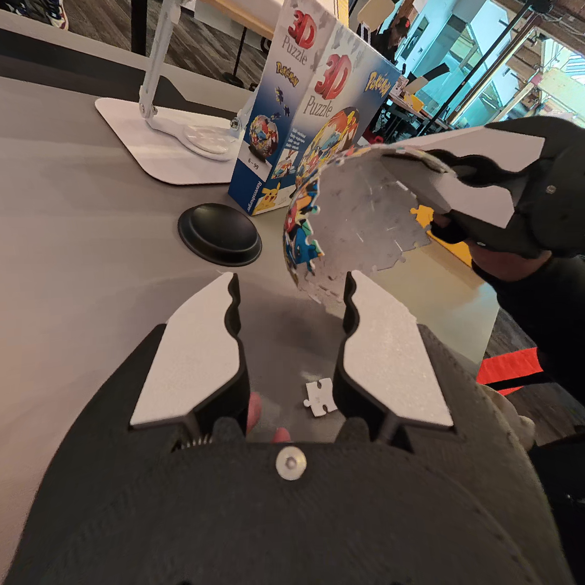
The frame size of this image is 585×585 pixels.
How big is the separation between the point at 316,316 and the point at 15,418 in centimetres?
22.4

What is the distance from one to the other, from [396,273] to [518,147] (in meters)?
0.25

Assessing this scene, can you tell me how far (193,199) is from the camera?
0.28 meters

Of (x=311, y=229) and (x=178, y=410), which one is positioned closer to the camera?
(x=178, y=410)

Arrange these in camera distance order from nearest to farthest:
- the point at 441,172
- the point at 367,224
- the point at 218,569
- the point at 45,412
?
the point at 218,569 → the point at 45,412 → the point at 441,172 → the point at 367,224

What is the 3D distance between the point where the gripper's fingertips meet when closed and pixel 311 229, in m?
0.03

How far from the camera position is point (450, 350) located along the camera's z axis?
350 millimetres

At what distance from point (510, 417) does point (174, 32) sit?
4.45m

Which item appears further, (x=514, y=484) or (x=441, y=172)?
(x=441, y=172)

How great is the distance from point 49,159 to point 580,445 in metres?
0.60

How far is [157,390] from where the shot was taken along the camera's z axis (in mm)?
67

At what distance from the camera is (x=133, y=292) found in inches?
7.56

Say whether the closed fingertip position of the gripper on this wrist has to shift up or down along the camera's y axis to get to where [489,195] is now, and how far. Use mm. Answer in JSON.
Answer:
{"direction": "up", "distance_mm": 59}

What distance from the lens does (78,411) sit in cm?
13.9

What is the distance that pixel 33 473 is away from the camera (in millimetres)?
119

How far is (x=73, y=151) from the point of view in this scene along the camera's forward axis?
0.24 m

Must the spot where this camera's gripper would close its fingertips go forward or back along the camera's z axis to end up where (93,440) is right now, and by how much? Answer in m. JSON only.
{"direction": "back", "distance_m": 0.087}

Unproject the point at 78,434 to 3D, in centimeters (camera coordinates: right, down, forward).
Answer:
(-5.0, 3.3, 5.7)

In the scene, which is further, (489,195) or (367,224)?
(367,224)

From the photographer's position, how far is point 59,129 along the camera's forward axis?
254 millimetres

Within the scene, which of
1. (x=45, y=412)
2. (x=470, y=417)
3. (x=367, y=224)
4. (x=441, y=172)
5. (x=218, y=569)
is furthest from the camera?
(x=367, y=224)

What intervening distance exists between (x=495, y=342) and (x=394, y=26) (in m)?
3.30

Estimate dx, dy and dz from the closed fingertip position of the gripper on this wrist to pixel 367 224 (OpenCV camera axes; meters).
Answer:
(0.068, -0.052, 0.081)

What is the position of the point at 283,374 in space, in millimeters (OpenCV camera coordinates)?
(-8, 71, 210)

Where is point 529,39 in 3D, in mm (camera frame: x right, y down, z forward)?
(4771, -5102, 4949)

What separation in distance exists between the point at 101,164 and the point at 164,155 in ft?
0.24

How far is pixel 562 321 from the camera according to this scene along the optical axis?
27.2 centimetres
